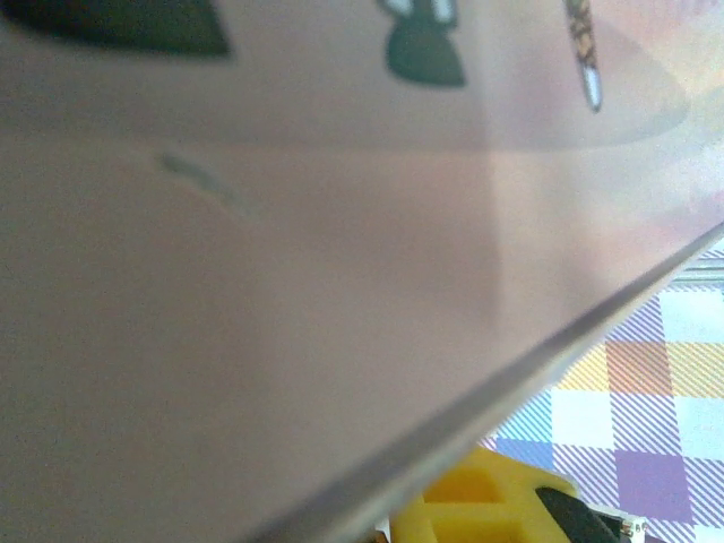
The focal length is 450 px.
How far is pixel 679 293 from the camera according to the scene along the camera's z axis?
74.0 centimetres

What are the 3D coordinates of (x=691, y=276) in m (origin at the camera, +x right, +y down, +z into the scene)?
(0.560, 0.006, 0.731)

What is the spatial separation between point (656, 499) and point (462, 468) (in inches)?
29.92

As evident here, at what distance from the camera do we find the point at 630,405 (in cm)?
69.6

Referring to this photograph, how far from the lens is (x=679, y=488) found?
63.1 cm

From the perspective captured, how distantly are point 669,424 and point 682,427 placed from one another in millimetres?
17

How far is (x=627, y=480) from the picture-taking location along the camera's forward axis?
656 mm

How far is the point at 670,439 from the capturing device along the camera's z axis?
25.96 inches

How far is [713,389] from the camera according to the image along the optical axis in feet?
2.19

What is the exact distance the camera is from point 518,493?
0.203 feet

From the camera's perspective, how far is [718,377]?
671 mm

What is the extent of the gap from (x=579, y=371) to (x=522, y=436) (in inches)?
5.77

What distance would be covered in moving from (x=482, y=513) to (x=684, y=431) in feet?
2.60

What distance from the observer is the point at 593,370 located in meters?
0.74

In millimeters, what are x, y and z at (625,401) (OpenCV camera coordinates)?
(430, 204, 702)

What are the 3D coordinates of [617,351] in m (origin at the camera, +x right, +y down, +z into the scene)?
(0.438, 0.131, 0.737)
